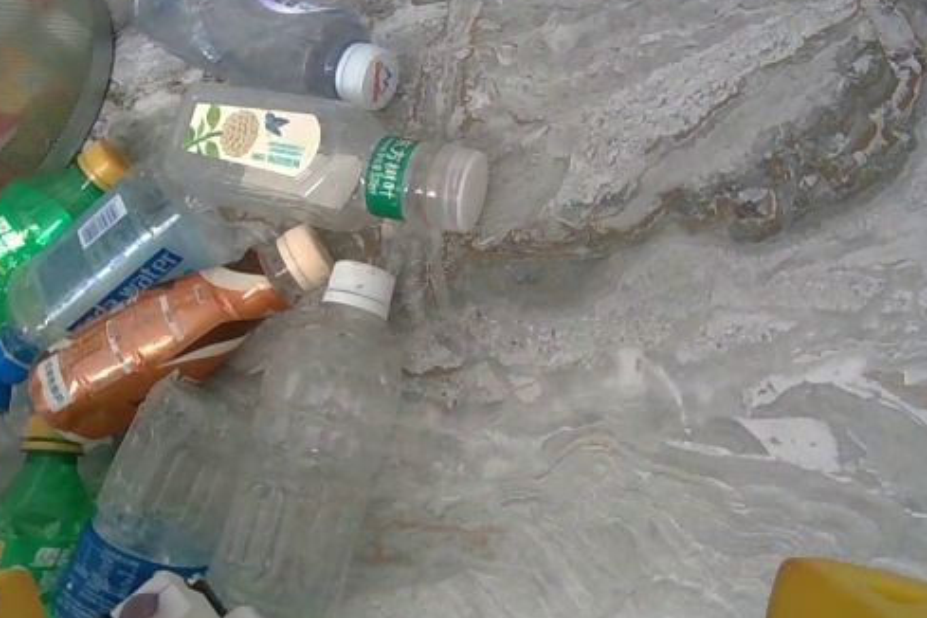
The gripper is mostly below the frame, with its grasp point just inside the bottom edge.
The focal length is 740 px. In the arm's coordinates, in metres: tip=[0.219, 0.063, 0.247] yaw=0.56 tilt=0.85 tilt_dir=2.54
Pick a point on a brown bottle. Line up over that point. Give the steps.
Brown bottle: pixel (182, 328)
Going straight down, the gripper lands at: (646, 574)
Gap right in the image ~ -0.199 m
Gap up in the image ~ 0.118 m
Image right, in the arm's axes = (cos(yaw), sin(yaw)) = (cos(0.56), sin(0.56)) = (0.847, 0.531)
Image up, in the arm's axes = (-sin(yaw), cos(yaw)) = (-0.531, 0.847)
Move = gap right * image right + gap up * image up = -0.199 * (0.847, 0.531) + 0.118 * (-0.531, 0.847) = (-0.231, -0.006) m
New position = tip + move = (0.219, 0.063) + (-0.231, -0.006) = (-0.012, 0.057) m
Distance to move = sqrt((-0.231)**2 + (-0.006)**2) = 0.231 m
Lined up before moving (within 0.02 m)? 0.231 >= 0.02, so no
